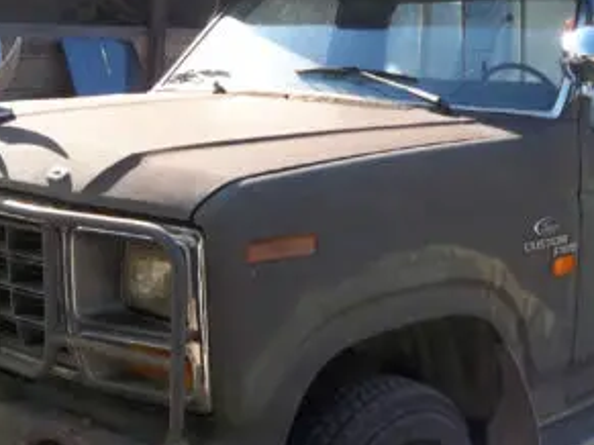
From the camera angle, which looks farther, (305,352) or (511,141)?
(511,141)

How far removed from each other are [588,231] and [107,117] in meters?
1.60

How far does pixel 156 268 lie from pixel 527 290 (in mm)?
1251

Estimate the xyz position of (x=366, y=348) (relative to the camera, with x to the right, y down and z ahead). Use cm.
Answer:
(19, 35, 326)

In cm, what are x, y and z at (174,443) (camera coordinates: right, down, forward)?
(-28, 50, 263)

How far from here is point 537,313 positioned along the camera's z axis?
3.58 m

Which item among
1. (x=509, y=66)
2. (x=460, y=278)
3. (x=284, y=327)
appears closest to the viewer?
(x=284, y=327)

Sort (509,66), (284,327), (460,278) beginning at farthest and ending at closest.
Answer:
(509,66) → (460,278) → (284,327)

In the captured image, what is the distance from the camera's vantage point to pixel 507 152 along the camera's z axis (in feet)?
11.4

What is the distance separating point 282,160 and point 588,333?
4.81 feet

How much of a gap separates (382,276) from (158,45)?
772 centimetres

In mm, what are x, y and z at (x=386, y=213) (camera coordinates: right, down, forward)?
(235, -24, 3042)

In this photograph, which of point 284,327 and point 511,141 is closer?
point 284,327

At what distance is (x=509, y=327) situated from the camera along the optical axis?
3.46 meters

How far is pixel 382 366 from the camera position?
3.39 m

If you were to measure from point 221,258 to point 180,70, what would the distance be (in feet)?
6.75

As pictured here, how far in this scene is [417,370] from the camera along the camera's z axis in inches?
138

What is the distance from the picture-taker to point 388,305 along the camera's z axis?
9.98 ft

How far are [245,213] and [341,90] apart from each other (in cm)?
138

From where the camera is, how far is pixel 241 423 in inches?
107

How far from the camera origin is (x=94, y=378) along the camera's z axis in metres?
2.86

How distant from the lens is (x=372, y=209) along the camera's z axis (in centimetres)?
300

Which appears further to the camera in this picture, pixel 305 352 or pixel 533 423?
pixel 533 423
